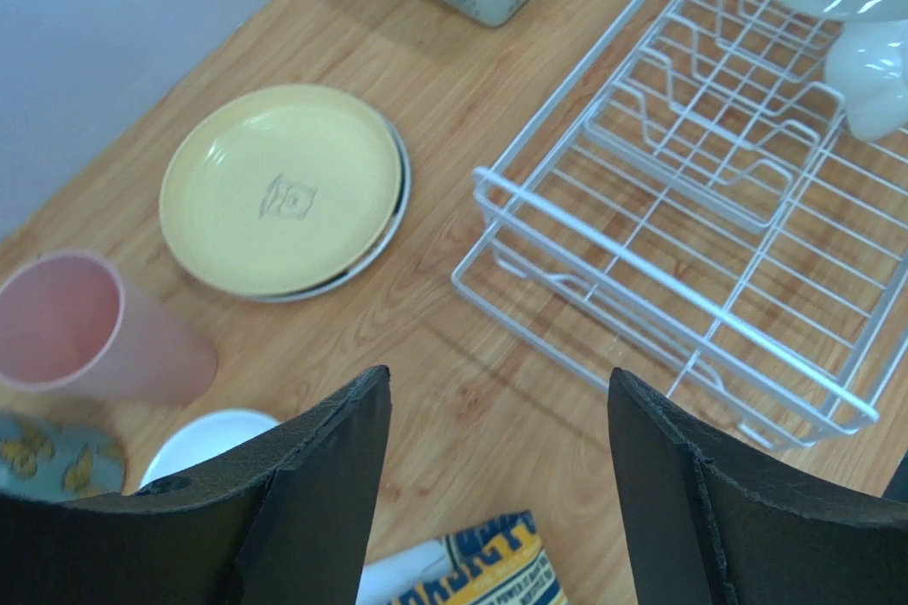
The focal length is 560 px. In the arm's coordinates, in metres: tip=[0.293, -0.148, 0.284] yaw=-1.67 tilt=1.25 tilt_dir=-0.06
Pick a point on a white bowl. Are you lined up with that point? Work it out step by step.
White bowl: pixel (891, 57)
Spot straight below the gripper: (535, 479)
Gap right in the picture ≈ 0.246 m
Gap up in the picture ≈ 0.266 m
Picture right, in the arm's axes = (cos(yaw), sin(yaw)) = (cos(-1.67), sin(-1.67)) = (-0.099, -0.995)
Picture up, in the arm's axes = (-sin(yaw), cos(yaw)) = (0.995, -0.099)
Move = gap right * picture right + gap up * picture up = 0.246 * (-0.099, -0.995) + 0.266 * (0.995, -0.099) = (0.240, -0.271) m
Goal = tip + move = (0.293, -0.148) + (0.240, -0.271) = (0.533, -0.419) m
Distance to move = sqrt(0.240^2 + (-0.271)^2) = 0.362 m
Lined up (within 0.02 m)? 0.362 >= 0.02, so no
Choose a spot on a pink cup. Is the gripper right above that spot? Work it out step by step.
Pink cup: pixel (81, 339)
Spot straight below the gripper: (535, 479)
Gap right in the picture ≈ -0.315 m
Gap up in the picture ≈ 0.085 m
Picture right, in the arm's axes = (cos(yaw), sin(yaw)) = (cos(-1.67), sin(-1.67)) = (-0.099, -0.995)
Picture up, in the arm's axes = (-sin(yaw), cos(yaw)) = (0.995, -0.099)
Move = gap right * picture right + gap up * picture up = -0.315 * (-0.099, -0.995) + 0.085 * (0.995, -0.099) = (0.116, 0.305) m
Goal = tip + move = (0.293, -0.148) + (0.116, 0.305) = (0.409, 0.157) m
Distance to move = sqrt(0.116^2 + 0.305^2) = 0.326 m
Lined up (within 0.02 m)? 0.326 >= 0.02, so no
